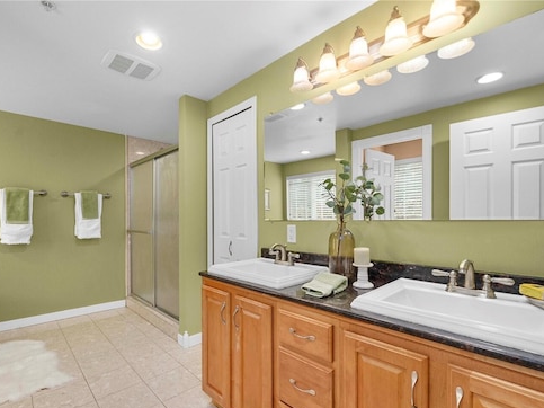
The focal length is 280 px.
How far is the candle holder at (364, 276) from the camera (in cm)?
137.3
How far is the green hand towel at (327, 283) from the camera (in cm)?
123.5
